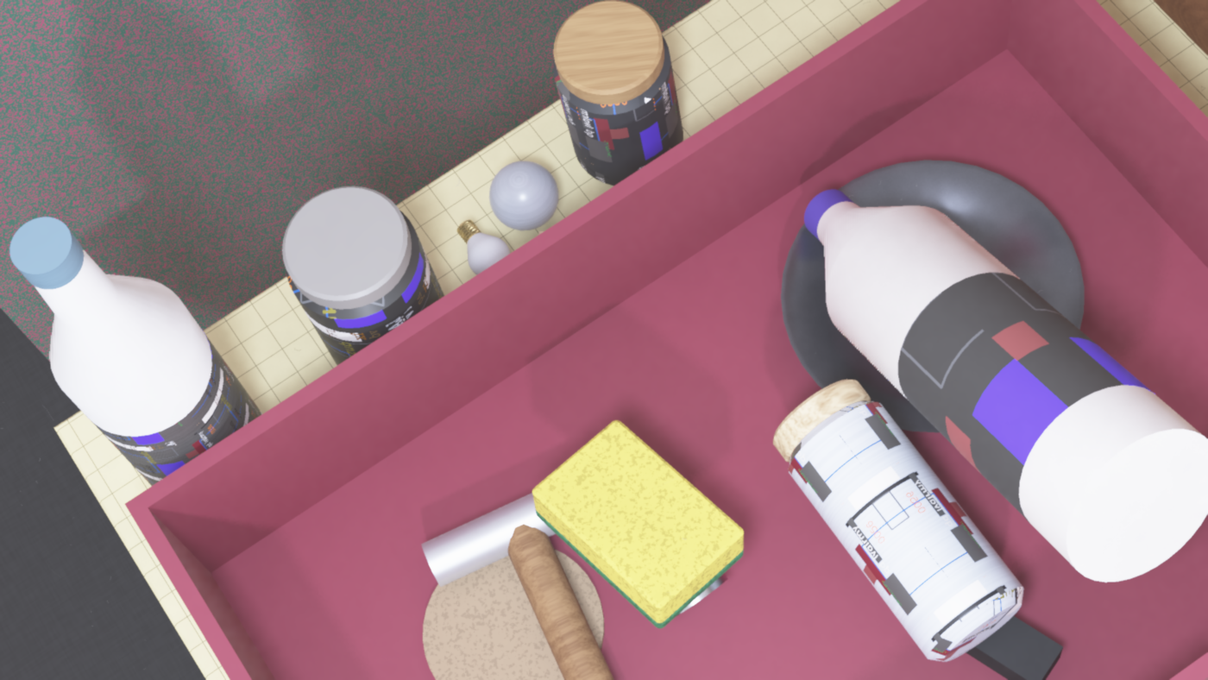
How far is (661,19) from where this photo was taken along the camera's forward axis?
5.849 feet

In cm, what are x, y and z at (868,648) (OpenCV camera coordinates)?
(14.7, 17.1, 117.2)

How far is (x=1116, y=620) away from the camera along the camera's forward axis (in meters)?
1.162

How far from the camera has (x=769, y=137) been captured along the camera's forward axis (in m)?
1.217

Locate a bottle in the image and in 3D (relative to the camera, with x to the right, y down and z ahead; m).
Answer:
(1014, 387), at (0.202, 0.023, 1.040)

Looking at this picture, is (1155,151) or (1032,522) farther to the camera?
(1155,151)

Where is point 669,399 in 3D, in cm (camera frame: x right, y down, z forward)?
(3.8, 3.5, 124.6)

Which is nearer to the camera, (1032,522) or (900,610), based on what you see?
(1032,522)

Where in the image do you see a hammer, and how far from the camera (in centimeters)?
(535, 576), 118.1 centimeters

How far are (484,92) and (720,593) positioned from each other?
639mm

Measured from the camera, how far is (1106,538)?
1013 millimetres

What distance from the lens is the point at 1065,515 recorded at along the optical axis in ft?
3.272

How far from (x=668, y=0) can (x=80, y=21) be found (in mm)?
568

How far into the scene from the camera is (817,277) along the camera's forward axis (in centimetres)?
125.2

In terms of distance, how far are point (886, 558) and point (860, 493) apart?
37mm

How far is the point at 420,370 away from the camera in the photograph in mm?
1191

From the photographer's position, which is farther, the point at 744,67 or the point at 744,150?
the point at 744,67

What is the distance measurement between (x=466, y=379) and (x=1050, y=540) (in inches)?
14.60

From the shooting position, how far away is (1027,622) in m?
1.167
